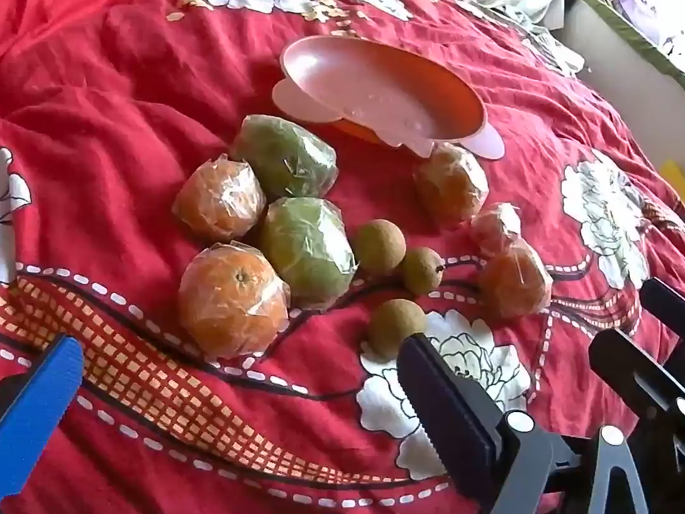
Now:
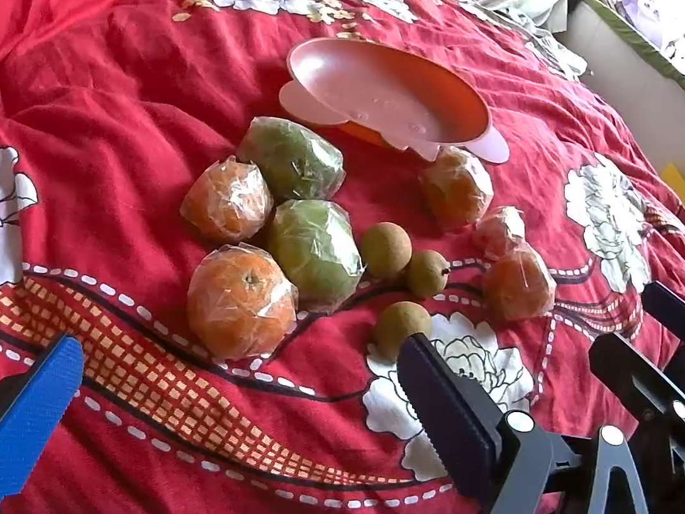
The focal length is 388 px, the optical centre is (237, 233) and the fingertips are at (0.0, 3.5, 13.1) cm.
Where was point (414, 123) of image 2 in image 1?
[409, 120]
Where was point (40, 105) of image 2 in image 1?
[34, 105]
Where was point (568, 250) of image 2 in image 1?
[566, 246]
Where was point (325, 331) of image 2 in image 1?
[318, 329]
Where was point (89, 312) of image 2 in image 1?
[81, 312]
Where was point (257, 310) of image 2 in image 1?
[247, 308]
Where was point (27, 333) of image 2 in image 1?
[21, 333]
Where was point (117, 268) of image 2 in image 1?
[109, 266]
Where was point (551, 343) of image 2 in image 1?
[549, 340]
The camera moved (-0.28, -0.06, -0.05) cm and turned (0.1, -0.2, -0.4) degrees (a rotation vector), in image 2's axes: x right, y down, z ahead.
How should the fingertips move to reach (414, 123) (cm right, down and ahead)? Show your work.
Match in image 1: (409, 120)
Lens distortion: too large to triangulate
Depth ~ 25.7 cm
Right of the camera ~ 13.1 cm
Down from the camera ~ -8.1 cm
From the fingertips = (right, down, depth) - fingertips = (13.1, -8.1, 25.7) - (0.0, 3.5, 13.1) = (13.1, -11.6, 12.6) cm
If I closed now, would that point be between the fingertips? no
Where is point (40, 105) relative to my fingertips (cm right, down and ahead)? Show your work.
Match in image 1: (34, 105)
Lens distortion: too large to triangulate
Depth ~ 21.8 cm
Right of the camera ~ -12.7 cm
Down from the camera ~ -8.3 cm
From the fingertips = (right, down, depth) - fingertips = (-12.7, -8.3, 21.8) - (0.0, 3.5, 13.1) = (-12.7, -11.8, 8.7) cm
If I closed now, would that point be between the fingertips? no
